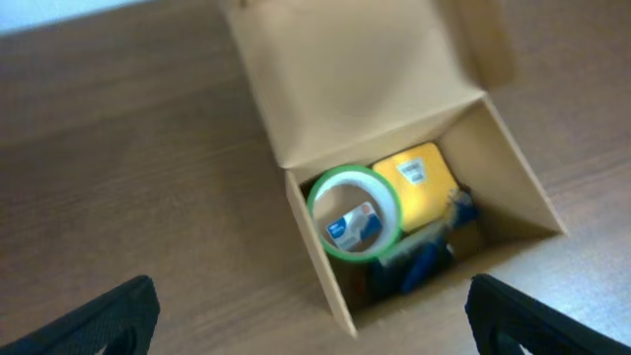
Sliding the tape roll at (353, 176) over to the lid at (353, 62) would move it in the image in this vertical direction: up.
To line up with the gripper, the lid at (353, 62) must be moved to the left in this image.
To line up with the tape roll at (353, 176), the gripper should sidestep right.
